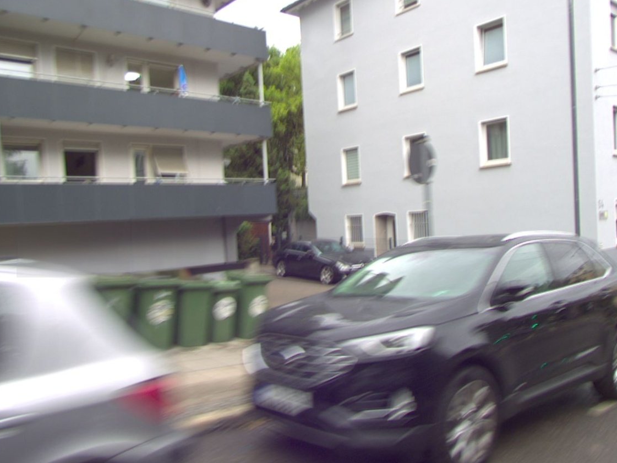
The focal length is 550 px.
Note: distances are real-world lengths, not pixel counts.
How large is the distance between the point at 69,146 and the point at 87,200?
7.51 feet

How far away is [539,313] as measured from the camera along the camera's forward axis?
14.9ft

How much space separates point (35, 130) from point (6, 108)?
176 centimetres

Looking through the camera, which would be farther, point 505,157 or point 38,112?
point 505,157

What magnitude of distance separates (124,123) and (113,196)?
2.17 m

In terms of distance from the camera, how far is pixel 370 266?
5564mm

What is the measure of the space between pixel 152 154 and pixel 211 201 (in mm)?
2620

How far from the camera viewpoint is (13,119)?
49.1ft

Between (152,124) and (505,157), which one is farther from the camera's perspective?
(505,157)

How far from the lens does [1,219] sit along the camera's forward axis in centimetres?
1427

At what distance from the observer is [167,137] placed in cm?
1900

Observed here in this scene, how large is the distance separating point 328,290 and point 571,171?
49.5 feet

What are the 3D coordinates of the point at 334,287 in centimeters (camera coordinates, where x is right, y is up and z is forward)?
(26, -52, 534)

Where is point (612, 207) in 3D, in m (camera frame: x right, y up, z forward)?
(9.68, 0.74, 17.72)

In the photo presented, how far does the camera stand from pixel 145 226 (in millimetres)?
18390

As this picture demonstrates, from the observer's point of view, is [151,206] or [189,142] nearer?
[151,206]

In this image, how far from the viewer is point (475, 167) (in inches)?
795

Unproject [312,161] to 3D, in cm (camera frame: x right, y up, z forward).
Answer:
(16, 329, 2696)

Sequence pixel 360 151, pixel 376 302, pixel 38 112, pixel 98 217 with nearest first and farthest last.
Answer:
pixel 376 302 < pixel 38 112 < pixel 98 217 < pixel 360 151

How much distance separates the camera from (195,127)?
59.7 ft

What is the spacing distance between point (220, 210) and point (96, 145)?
4485 millimetres

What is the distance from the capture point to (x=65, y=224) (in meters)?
16.7

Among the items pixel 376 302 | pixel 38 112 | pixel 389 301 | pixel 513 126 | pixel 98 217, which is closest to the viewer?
pixel 389 301
